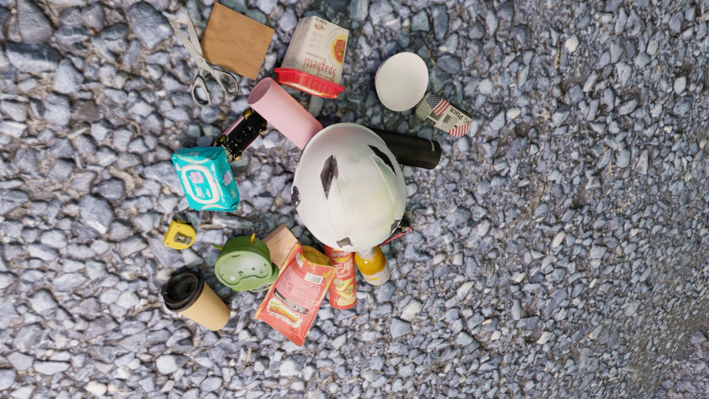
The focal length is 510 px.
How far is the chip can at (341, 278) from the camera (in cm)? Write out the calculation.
Edges: (337, 249), (344, 309)
True size across the line of sight ~ 14.0 cm
Size in pixels = sqrt((344 - 337)**2 + (309 - 249)**2) = 60 px
Depth = focal length * true size / size in pixels = 510 * 14.0 / 60 = 119.0 cm
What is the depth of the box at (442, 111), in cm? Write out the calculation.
Edges: (419, 101), (468, 129)
True size across the line of sight ~ 12.8 cm
Size in pixels = sqrt((468 - 419)**2 + (129 - 101)**2) = 56 px
Depth = focal length * true size / size in pixels = 510 * 12.8 / 56 = 116.6 cm
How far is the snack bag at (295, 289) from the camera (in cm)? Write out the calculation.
Edges: (333, 266), (291, 341)
True size across the line of sight ~ 19.0 cm
Size in pixels = sqrt((333 - 291)**2 + (341 - 266)**2) = 86 px
Depth = focal length * true size / size in pixels = 510 * 19.0 / 86 = 112.7 cm
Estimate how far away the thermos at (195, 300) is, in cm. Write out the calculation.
Edges: (163, 285), (229, 317)
True size across the line of sight ~ 15.4 cm
Size in pixels = sqrt((229 - 163)**2 + (317 - 285)**2) = 73 px
Depth = focal length * true size / size in pixels = 510 * 15.4 / 73 = 107.6 cm
